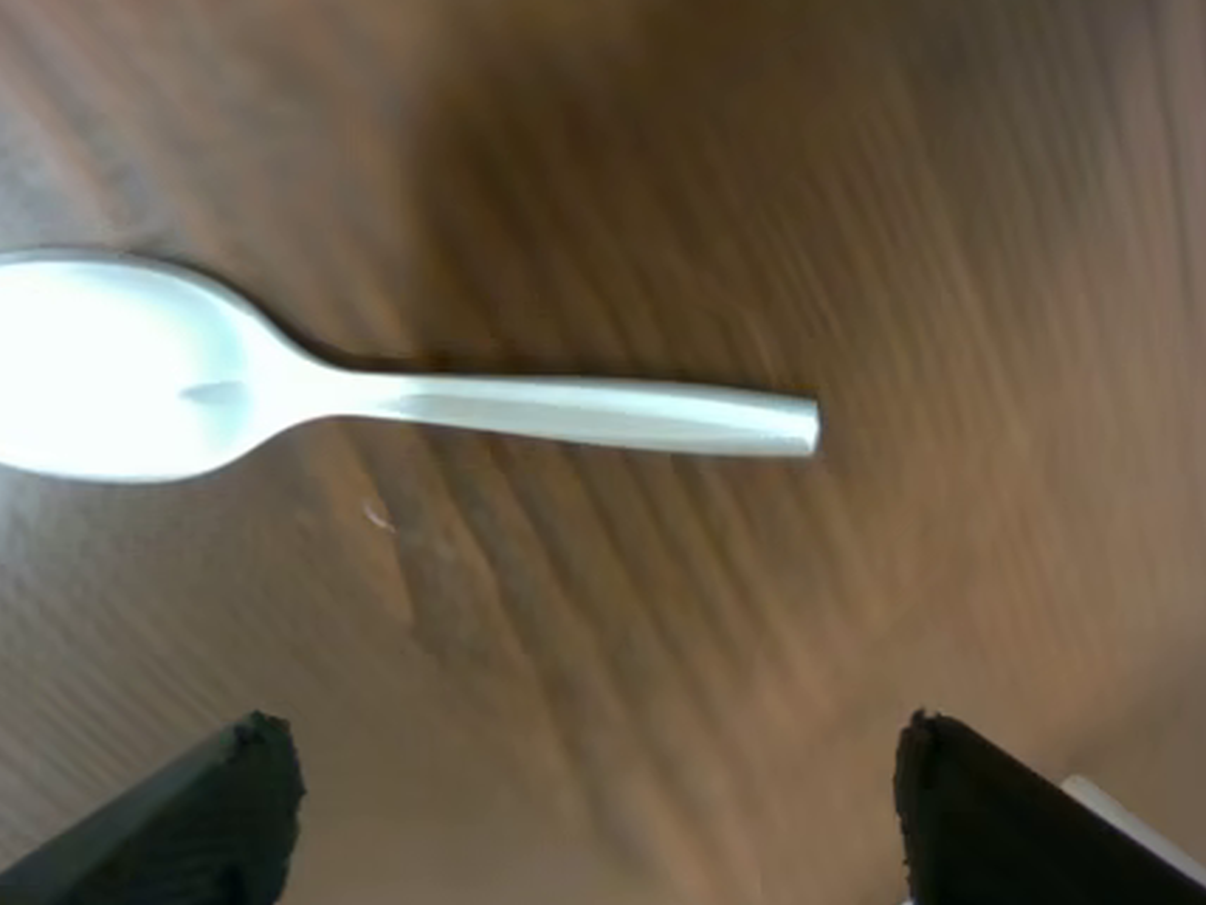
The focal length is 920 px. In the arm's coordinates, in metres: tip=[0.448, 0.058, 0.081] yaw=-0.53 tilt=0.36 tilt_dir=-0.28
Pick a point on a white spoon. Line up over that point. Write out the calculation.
White spoon: at (83, 365)
Where the gripper would land: (420, 452)
Error right in the image ≈ -0.055 m
Error up in the image ≈ 0.023 m
Image right, in the arm's axes = (cos(yaw), sin(yaw)) = (cos(-0.53), sin(-0.53)) = (0.863, -0.506)
Image up, in the arm's axes = (-sin(yaw), cos(yaw)) = (0.506, 0.863)
Move = error right × image right + error up × image up = -0.055 × (0.863, -0.506) + 0.023 × (0.506, 0.863) = (-0.036, 0.048) m
New position = tip + move = (0.448, 0.058) + (-0.036, 0.048) = (0.412, 0.106) m
Distance to move = √((-0.036)² + 0.048²) = 0.060 m
Lined up before moving (within 0.02 m)? 0.060 ≥ 0.02, so no
